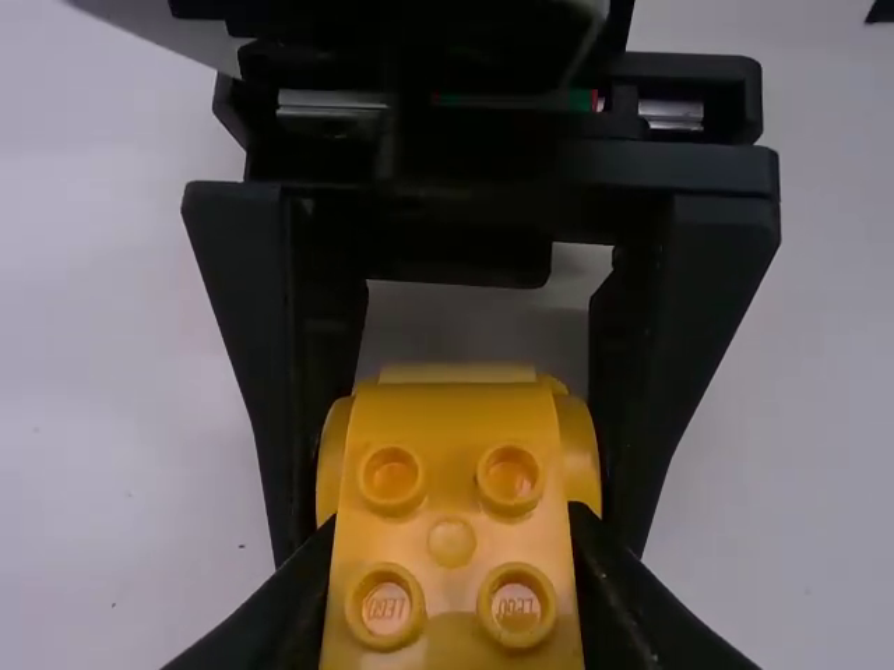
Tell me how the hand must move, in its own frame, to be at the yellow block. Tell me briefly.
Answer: 0.2 cm left, 1.9 cm up and 0.6 cm back to get there.
